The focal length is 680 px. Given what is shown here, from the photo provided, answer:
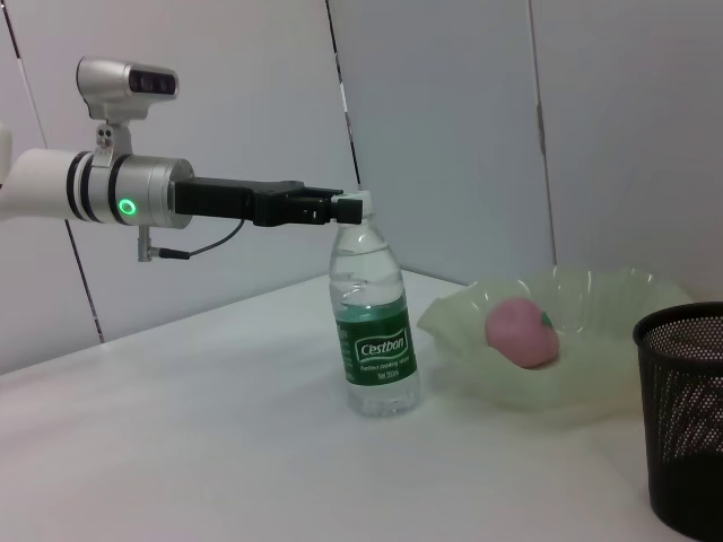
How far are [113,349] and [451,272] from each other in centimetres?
42.9

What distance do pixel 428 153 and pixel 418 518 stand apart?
1.695 ft

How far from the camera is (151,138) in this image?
873 millimetres

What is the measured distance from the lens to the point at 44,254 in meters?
0.843

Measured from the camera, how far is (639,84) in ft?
1.823

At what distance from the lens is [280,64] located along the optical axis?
0.932 m

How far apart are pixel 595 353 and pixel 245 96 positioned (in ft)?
1.879

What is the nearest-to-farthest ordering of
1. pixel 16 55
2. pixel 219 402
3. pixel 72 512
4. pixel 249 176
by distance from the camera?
1. pixel 72 512
2. pixel 219 402
3. pixel 16 55
4. pixel 249 176

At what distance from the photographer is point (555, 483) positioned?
1.414 feet

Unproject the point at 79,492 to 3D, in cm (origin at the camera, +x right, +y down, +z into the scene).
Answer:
(-21.7, 16.5, 51.7)

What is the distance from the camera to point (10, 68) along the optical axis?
0.784 meters

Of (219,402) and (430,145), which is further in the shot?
(430,145)

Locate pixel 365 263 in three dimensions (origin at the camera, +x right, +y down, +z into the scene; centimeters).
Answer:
(-0.3, -0.7, 52.1)

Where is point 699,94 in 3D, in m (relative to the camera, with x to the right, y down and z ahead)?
(0.246, -0.133, 0.514)

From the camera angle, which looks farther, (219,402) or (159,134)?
(159,134)

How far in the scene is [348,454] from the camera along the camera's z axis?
50.6 cm

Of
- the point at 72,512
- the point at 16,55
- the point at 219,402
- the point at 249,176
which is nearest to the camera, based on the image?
the point at 72,512

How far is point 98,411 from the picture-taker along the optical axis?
0.662 meters

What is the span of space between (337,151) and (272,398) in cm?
47.3

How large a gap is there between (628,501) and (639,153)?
300mm

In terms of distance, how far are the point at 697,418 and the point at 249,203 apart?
1.103 feet

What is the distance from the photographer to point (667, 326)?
0.395m

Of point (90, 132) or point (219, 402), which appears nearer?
point (219, 402)
